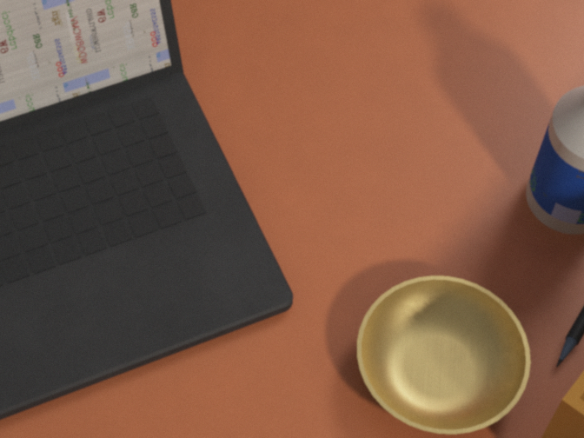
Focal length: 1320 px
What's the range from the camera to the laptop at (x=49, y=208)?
94.5 cm.
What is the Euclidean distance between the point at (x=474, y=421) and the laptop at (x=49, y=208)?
33.6 cm.
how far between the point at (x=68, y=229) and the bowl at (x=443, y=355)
27.9 cm.
